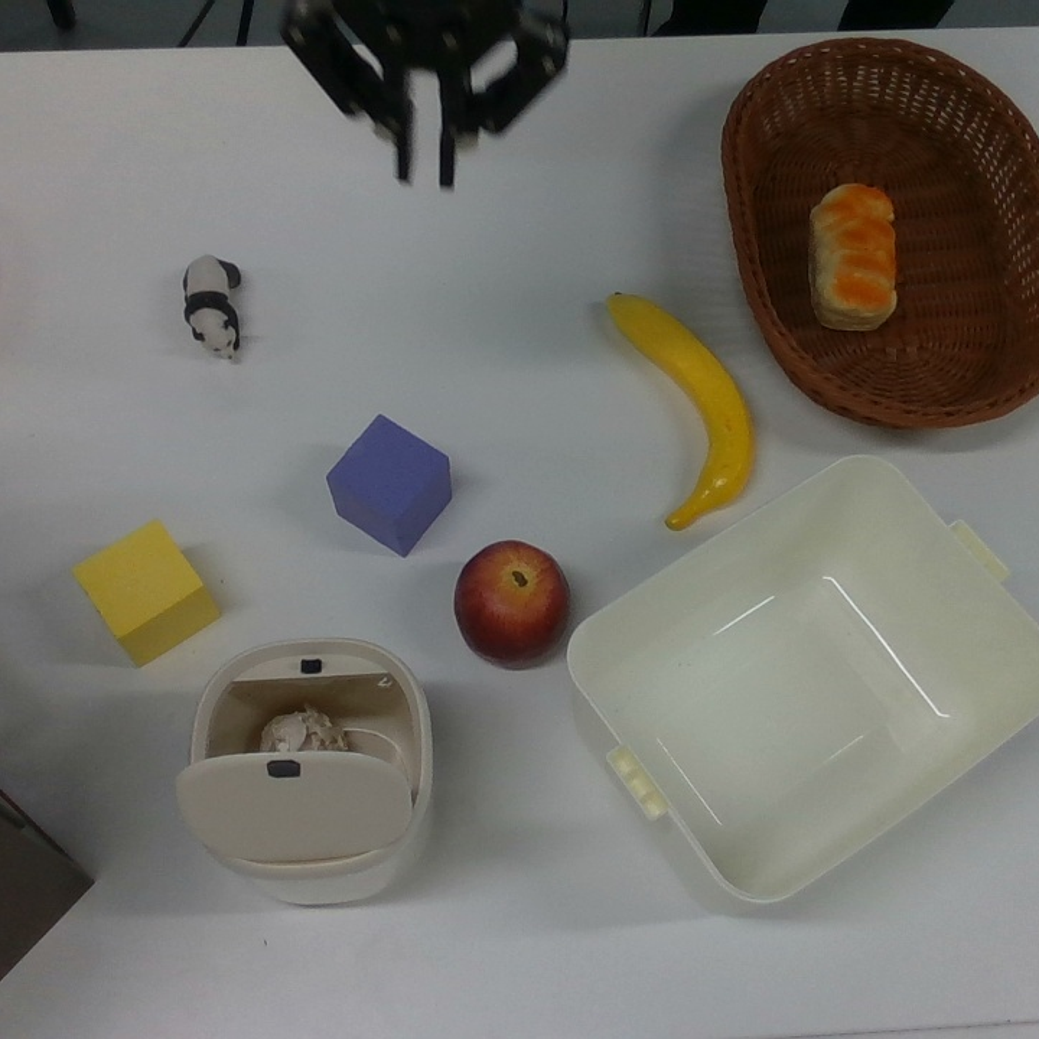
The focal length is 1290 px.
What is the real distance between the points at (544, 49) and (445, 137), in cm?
7.4
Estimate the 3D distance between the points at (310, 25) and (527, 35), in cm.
9.9
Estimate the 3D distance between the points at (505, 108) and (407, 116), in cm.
5.8
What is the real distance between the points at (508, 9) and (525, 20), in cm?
1.6
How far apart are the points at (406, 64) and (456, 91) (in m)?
0.026
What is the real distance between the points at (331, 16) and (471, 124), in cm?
8.3
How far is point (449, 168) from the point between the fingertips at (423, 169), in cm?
2.0
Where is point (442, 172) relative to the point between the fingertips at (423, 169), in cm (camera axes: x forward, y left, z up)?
-1.6, -1.1, -0.6
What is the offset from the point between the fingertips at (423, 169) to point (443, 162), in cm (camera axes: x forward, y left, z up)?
-2.1, -1.2, -0.2
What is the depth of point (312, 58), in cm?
59.4
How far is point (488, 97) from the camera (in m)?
0.618
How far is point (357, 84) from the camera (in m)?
0.616
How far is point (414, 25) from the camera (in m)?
0.571
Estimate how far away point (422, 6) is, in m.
0.531
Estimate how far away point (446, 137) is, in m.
0.629
